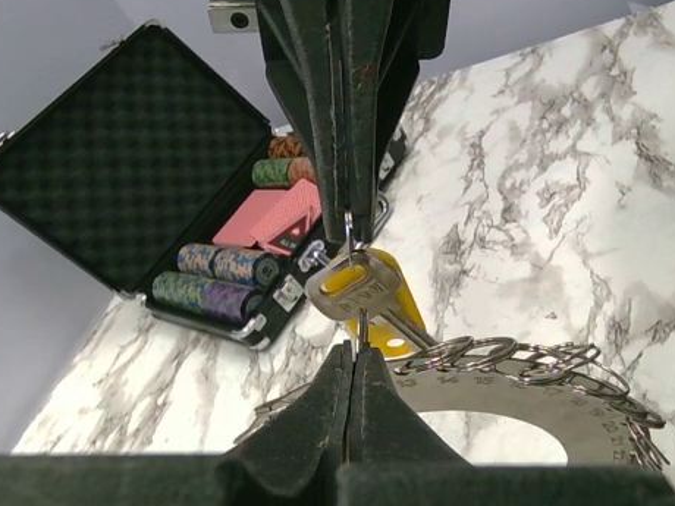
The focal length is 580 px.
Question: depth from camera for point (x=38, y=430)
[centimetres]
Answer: Roughly 66.1 centimetres.

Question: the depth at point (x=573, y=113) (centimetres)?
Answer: Roughly 55.7 centimetres.

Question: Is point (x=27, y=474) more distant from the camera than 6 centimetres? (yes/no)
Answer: No.

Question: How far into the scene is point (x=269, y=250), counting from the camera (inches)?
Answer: Roughly 24.6 inches.

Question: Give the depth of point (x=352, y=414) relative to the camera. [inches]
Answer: Roughly 3.8 inches.

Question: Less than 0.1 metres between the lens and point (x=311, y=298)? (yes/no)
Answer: No.

